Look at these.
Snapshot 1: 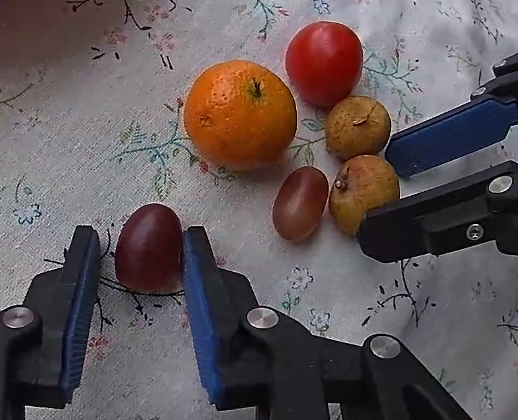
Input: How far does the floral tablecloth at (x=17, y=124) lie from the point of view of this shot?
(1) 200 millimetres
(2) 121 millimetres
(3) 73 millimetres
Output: 2
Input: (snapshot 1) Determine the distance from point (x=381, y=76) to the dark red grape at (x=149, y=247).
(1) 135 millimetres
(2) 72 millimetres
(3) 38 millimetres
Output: 1
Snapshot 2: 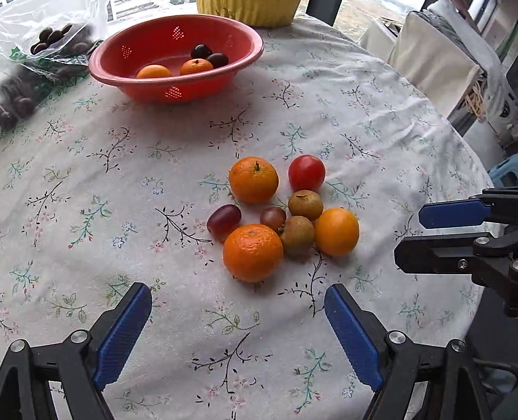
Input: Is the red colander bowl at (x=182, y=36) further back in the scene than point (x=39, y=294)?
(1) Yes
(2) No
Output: 1
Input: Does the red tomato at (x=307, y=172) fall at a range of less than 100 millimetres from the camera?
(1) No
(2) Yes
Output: 1
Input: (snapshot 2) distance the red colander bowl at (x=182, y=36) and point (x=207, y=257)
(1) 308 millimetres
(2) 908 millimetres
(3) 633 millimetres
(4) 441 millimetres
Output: 1
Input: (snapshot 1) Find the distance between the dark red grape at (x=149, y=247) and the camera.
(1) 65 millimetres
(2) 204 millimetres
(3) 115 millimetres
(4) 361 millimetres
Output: 3
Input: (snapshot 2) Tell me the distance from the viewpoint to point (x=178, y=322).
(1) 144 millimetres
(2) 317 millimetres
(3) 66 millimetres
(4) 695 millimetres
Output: 1
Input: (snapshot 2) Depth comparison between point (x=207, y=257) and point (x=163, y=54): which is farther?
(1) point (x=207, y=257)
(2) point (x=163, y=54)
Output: 2
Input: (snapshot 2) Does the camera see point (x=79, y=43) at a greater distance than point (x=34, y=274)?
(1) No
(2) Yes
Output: 2
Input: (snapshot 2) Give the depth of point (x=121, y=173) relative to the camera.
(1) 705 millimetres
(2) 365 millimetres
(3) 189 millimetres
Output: 3
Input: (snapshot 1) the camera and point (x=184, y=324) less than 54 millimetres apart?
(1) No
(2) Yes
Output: 1
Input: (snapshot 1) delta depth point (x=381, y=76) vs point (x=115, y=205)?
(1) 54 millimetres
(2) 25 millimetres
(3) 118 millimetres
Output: 1
